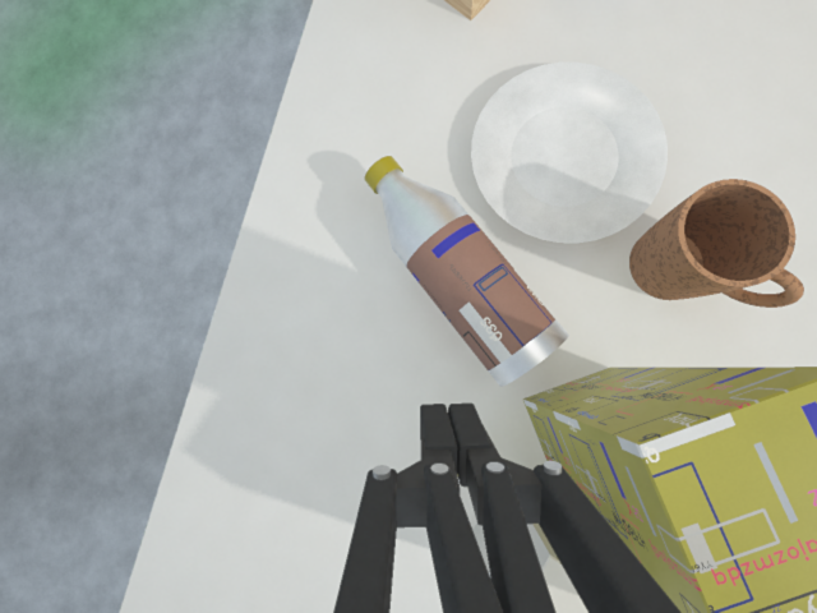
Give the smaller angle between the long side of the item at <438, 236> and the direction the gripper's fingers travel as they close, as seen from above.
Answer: 54°
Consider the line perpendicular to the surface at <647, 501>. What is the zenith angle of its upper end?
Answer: 90°
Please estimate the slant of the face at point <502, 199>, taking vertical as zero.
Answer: 76°
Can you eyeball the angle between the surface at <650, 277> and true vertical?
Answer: 4°
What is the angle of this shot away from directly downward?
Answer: 9°
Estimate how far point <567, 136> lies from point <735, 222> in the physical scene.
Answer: 0.148 m
